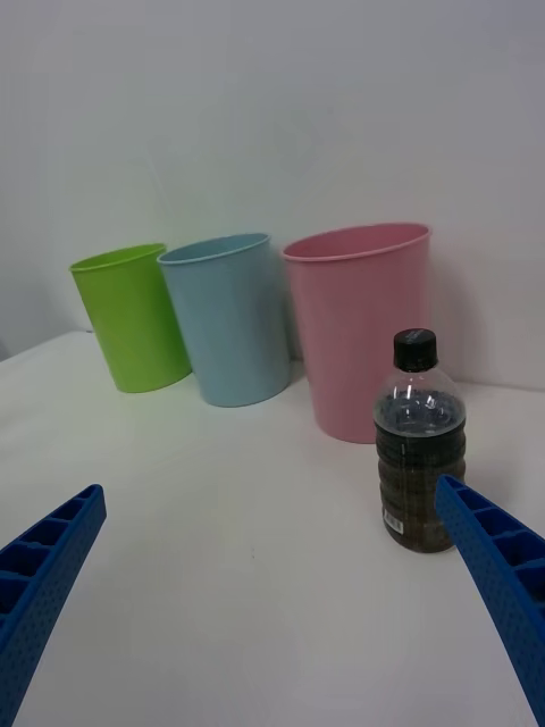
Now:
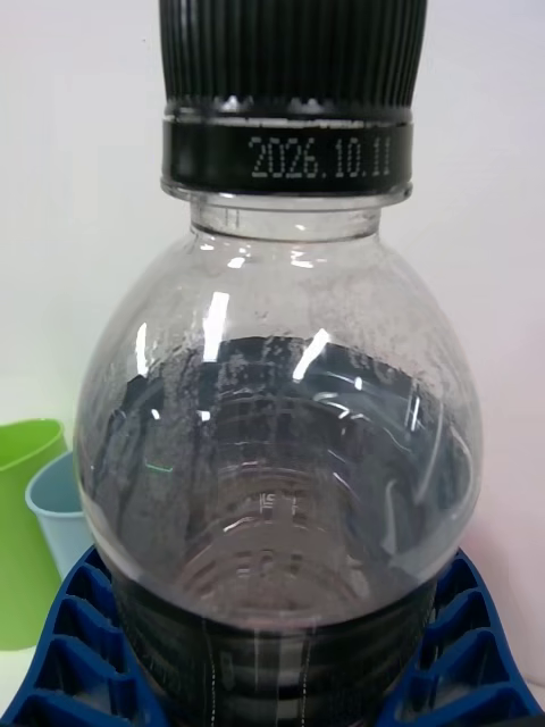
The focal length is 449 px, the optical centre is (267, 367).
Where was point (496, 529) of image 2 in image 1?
[463, 270]
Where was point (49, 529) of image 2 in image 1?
[170, 277]
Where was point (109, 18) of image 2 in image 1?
out of view
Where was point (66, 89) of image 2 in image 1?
out of view
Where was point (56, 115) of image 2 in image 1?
out of view
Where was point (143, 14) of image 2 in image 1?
out of view
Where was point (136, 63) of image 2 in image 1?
out of view
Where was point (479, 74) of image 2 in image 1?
out of view
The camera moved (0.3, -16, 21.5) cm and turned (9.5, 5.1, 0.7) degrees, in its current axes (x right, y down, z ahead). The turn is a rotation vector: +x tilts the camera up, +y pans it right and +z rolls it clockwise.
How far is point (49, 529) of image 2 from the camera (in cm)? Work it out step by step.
In image 1: (170, 277)
Lens distortion: small
Corrected for the turn = (170, 277) rotated by (-9.5, -5.1, -0.7) degrees = (129, 353)
Shift in y = 353 - 529 = -176 px
Pixels from centre = 353 - 367 = -14 px
Depth = (focal length * move down - pixels from centre * move ahead) / shift = (449 * (-16) - (-14) * 21.5) / (-176) = (-7184 - (-301)) / (-176) = -6883 / (-176) = 39.1 cm
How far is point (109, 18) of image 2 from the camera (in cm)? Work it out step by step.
In image 1: out of view, so can't triangulate
Estimated depth ~ 39.7 cm
